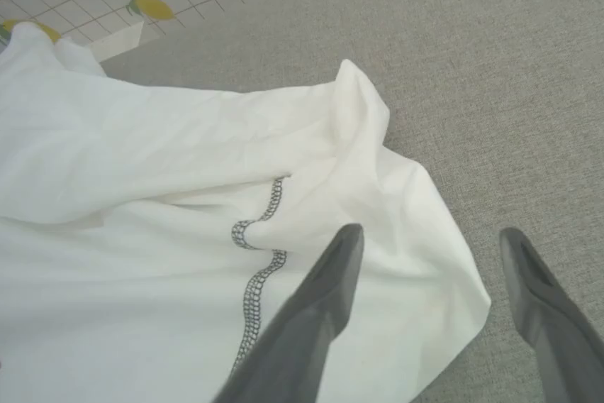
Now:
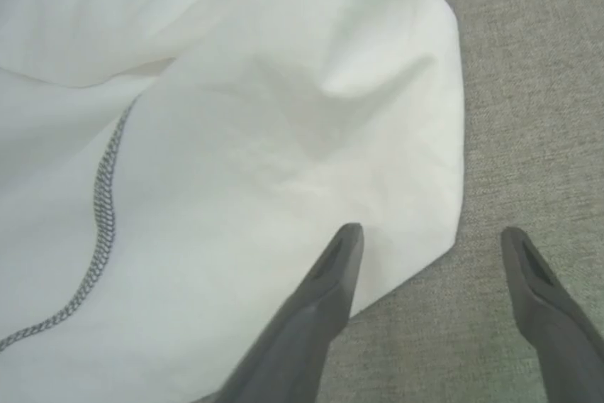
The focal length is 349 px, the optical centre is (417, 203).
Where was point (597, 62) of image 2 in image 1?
[467, 216]
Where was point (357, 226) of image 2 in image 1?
on the gripper
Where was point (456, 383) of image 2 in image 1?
out of view
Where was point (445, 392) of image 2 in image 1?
out of view
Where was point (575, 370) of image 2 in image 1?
on the gripper
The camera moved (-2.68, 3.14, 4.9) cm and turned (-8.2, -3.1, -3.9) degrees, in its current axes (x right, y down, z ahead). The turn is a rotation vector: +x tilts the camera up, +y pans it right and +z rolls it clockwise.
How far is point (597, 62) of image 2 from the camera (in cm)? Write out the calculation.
Same point in image 1: (467, 216)
Lens distortion: small
Corrected for the turn = (467, 216) rotated by (8.2, 3.1, 3.9) degrees = (487, 170)
Parallax in x = 487 - 597 = -110 px
Pixels from centre = 487 - 417 = 70 px
Depth = (focal length × move right - pixels from centre × move ahead) / parallax = (349 × (-2.68) - 70 × 4.9) / (-110) = (-935.32 - 343) / (-110) = -1278.32 / (-110) = 11.6 cm
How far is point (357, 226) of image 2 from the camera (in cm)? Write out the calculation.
Same point in image 1: it moves with the camera, so can't triangulate
Estimated depth ≈ 10.5 cm
